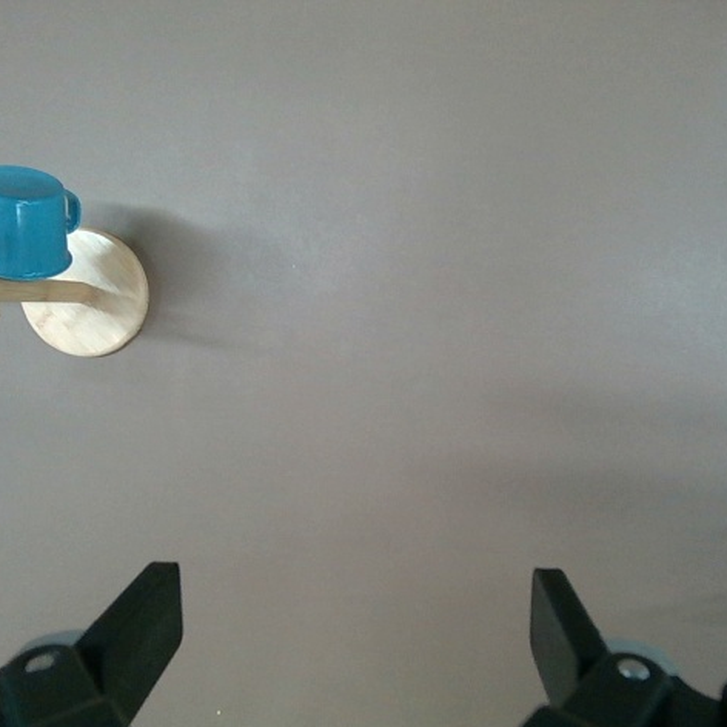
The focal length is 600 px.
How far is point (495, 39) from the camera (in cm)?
57.3
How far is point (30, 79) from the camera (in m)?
0.59
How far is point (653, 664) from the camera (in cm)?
11.1
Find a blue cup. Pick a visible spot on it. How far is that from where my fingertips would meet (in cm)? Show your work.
Where the fingertips would meet: pixel (357, 602), depth ~ 16.4 cm
Blue cup: pixel (25, 214), depth ~ 45.7 cm
Ahead = object depth - fingertip depth = 45.7 - 16.4 = 29.3 cm
Right of the fingertips ~ -27.5 cm
Down from the fingertips ~ -18.7 cm
Total distance = sqrt(ahead**2 + right**2 + down**2) = sqrt(29.3**2 + (-27.5)**2 + (-18.7)**2) = 44.3 cm
